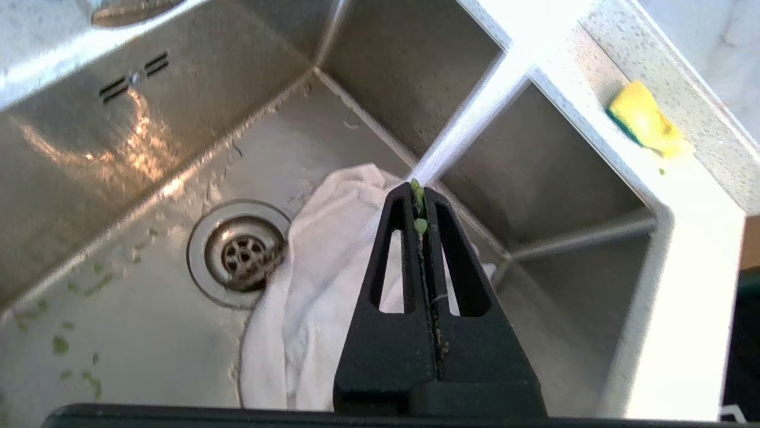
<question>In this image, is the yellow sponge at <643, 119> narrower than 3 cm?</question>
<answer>no</answer>
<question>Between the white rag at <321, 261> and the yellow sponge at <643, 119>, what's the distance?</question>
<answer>38.0 cm</answer>
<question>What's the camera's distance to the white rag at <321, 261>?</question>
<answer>45.5 cm</answer>
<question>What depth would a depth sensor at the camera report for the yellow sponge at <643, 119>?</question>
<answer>39.4 cm</answer>
